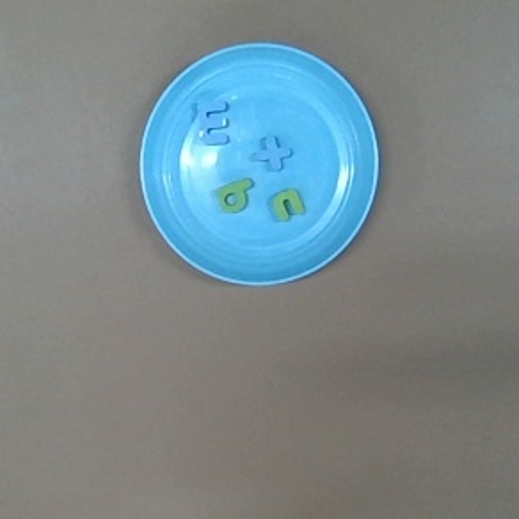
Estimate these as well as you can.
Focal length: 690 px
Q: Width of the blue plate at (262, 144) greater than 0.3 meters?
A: nope
